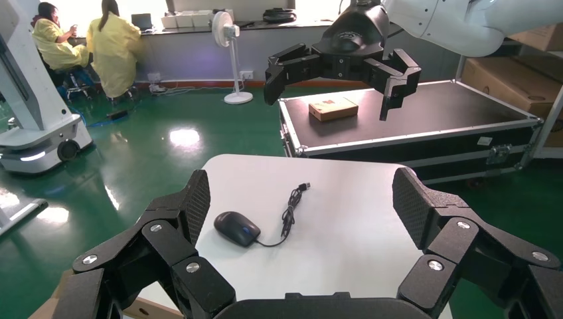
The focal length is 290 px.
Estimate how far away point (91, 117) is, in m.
3.095
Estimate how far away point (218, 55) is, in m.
3.511
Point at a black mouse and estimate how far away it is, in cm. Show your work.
Position in the image: (233, 225)
Edges: (229, 238), (244, 217)
Apparent size = √((244 - 229)² + (238 - 217)²) = 26 px
Physical size ≈ 5.7 cm
Distance from the camera = focal length · physical size / apparent size = 290 · 5.7 / 26 = 63.6 cm
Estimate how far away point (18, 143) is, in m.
2.077
